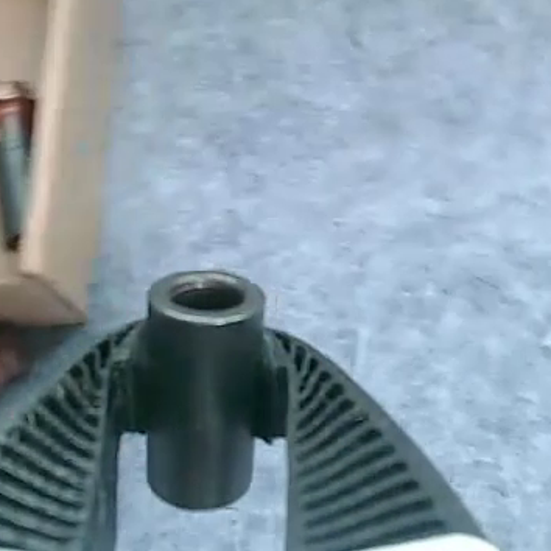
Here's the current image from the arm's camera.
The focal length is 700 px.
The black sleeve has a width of 24 millimeters.
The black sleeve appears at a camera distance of 110 millimeters.
